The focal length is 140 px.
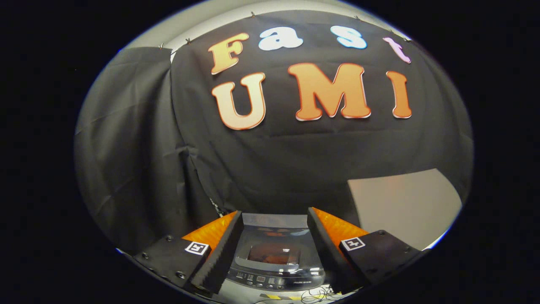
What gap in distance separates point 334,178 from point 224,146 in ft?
2.09

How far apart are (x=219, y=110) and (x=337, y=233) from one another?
0.77 m

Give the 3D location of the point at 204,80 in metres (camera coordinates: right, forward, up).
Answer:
(-0.419, 0.619, 0.508)

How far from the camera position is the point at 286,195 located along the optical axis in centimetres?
73.7

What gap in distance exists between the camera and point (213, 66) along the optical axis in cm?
57.1

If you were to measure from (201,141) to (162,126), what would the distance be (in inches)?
11.46

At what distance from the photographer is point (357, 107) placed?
19.32 inches

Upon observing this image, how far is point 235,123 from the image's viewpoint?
2.222 feet

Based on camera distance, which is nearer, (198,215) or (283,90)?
(283,90)

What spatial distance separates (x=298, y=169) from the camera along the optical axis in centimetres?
67.0

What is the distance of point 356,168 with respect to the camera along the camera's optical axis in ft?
1.94

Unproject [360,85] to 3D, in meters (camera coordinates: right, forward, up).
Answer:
(0.385, 0.435, 0.351)

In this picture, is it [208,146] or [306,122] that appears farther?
[208,146]

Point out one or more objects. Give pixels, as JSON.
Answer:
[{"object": "control panel", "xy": [274, 280]}, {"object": "pale flat panel", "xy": [405, 202]}, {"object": "washing machine", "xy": [274, 257]}]

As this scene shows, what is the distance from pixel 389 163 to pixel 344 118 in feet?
1.29

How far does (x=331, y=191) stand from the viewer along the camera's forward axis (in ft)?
2.16

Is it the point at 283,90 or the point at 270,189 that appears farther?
the point at 270,189

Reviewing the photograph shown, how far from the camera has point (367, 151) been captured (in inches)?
21.74
